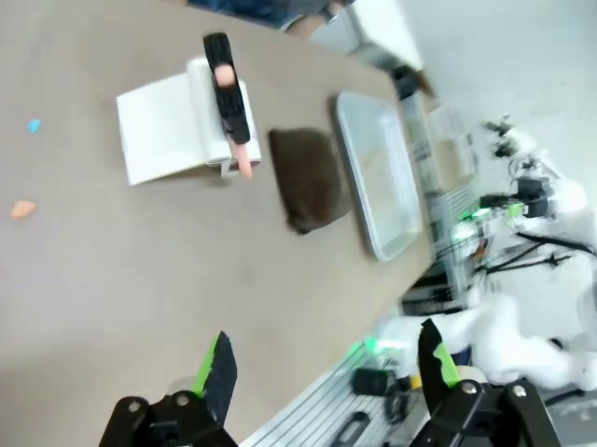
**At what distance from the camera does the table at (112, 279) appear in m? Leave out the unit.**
0.292

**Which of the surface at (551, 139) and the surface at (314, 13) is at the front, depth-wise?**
surface at (314, 13)

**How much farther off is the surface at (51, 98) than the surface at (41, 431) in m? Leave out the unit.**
0.060

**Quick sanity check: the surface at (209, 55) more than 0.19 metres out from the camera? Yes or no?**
yes

